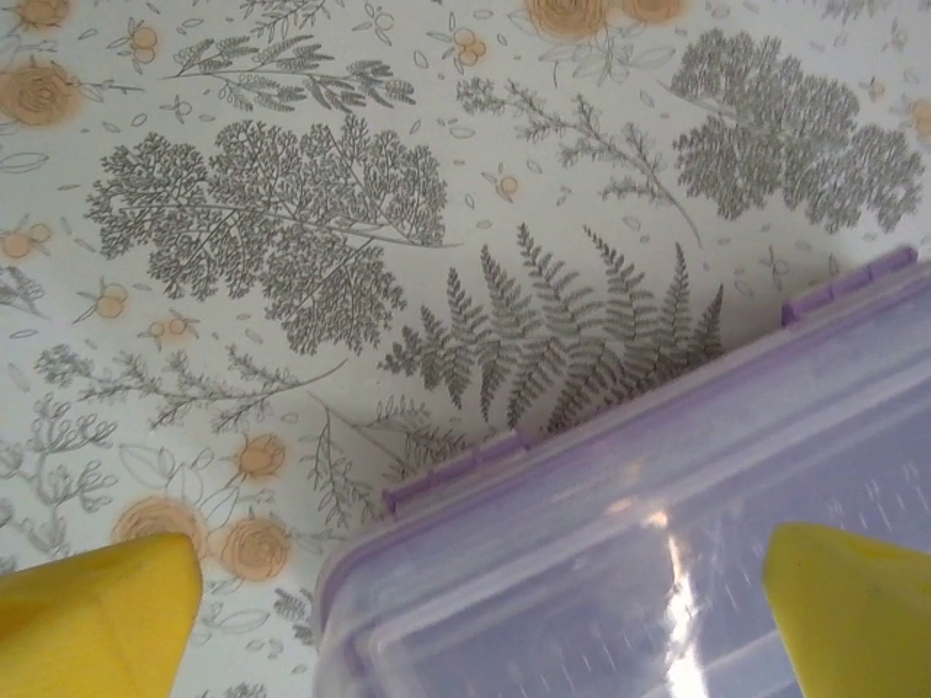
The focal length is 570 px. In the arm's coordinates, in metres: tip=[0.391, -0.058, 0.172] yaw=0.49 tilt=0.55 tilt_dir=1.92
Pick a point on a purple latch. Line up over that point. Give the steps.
Purple latch: pixel (899, 258)
Going straight down, the gripper lands at: (449, 462)
Error right in the image ≈ 0.154 m
Error up in the image ≈ 0.072 m
Image right, in the arm's axes = (cos(yaw), sin(yaw)) = (cos(0.49), sin(0.49)) = (0.882, 0.471)
Image up, in the arm's axes = (-sin(yaw), cos(yaw)) = (-0.471, 0.882)
Move = error right * image right + error up * image up = 0.154 * (0.882, 0.471) + 0.072 * (-0.471, 0.882) = (0.102, 0.136) m
Goal = tip + move = (0.391, -0.058) + (0.102, 0.136) = (0.493, 0.078) m
Distance to move = sqrt(0.102^2 + 0.136^2) = 0.170 m
Already lined up (within 0.02 m)? 0.170 >= 0.02, so no
